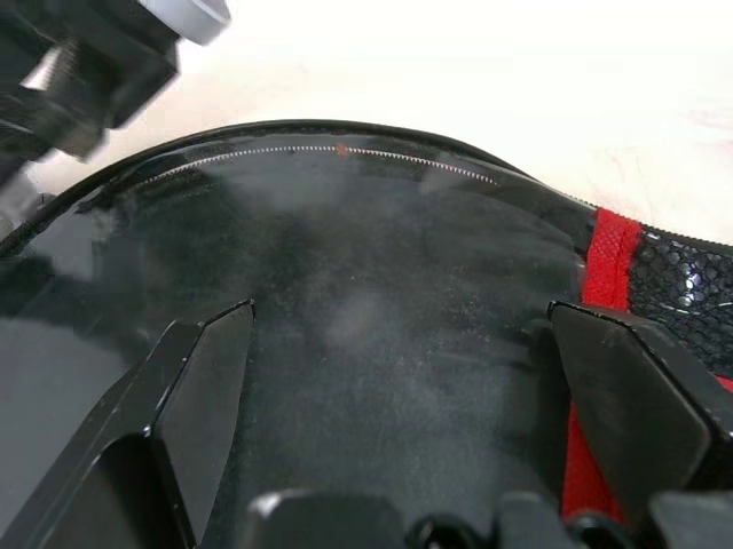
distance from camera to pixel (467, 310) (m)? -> Roughly 0.112 m
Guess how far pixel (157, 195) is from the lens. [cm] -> Roughly 13.5 cm
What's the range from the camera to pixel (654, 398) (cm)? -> Roughly 6.8 cm
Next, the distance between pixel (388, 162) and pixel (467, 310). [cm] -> Roughly 5.5 cm
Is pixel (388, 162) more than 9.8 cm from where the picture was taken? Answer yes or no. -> Yes
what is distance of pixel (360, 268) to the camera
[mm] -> Roughly 120 mm
